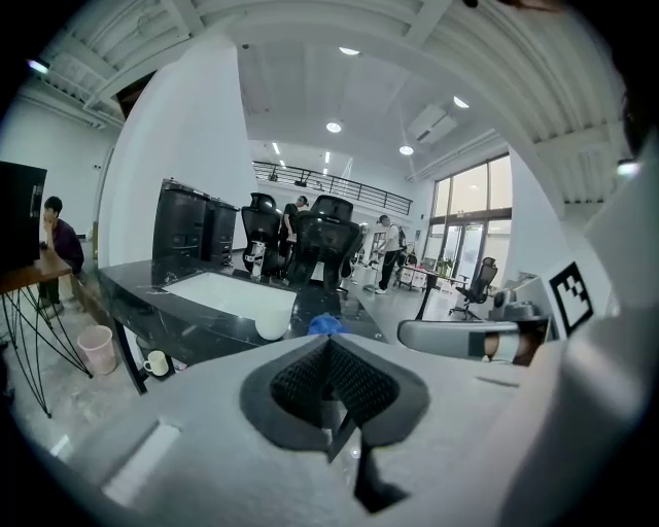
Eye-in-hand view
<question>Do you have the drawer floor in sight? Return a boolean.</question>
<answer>False</answer>
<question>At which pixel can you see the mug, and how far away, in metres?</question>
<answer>(272, 327), 0.29 m</answer>
